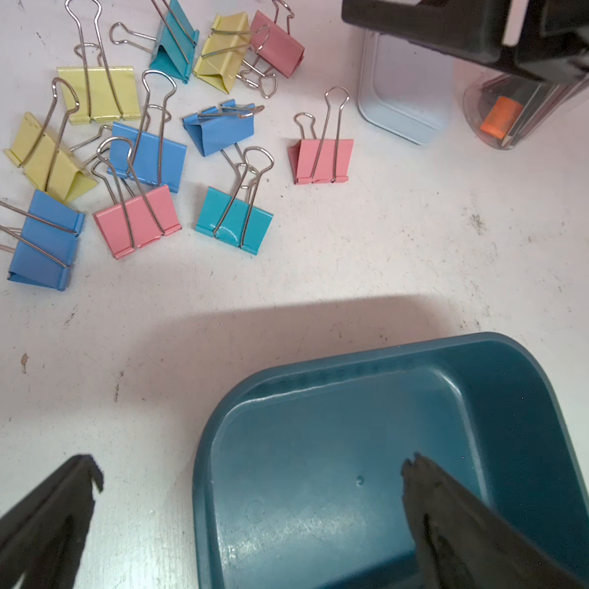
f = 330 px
After a quarter turn clockwise of the image, which of the blue clip at x=217, y=127 or the pink binder clip at x=142, y=219 lies closer to the right edge? Return JSON.
Answer:
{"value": "the blue clip"}
Which way should the camera pan to bring the pink binder clip at x=142, y=219 to the centre of the view, left or right? Return JSON.
Answer:
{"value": "left"}
Is the pink binder clip at x=142, y=219 in the direction the gripper goes when it moves left in the camera image? Return JSON.
Answer:
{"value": "yes"}
